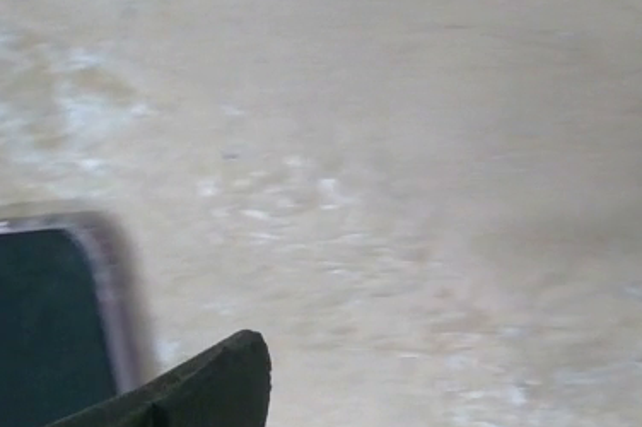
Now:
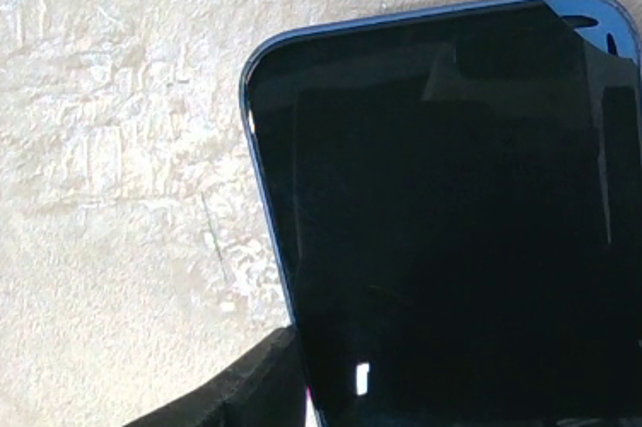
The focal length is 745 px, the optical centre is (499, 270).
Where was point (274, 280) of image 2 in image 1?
[485, 419]
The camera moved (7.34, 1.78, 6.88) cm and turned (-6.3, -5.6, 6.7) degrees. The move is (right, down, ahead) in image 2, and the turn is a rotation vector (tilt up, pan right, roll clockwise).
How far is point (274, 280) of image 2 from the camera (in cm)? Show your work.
In image 1: (485, 419)
Lens distortion: small
Without the rotation = (485, 419) rotated by (6.3, 5.6, -6.7) degrees = (570, 332)
Disparity in x = 570 - 274 = 296 px
Pixels from centre = 570 - 499 = 71 px
Depth = (focal length * move right - pixels from centre * move ahead) / disparity = (745 * 7.34 - 71 * 6.88) / 296 = (5468.3 - 488.48) / 296 = 4979.82 / 296 = 16.8 cm
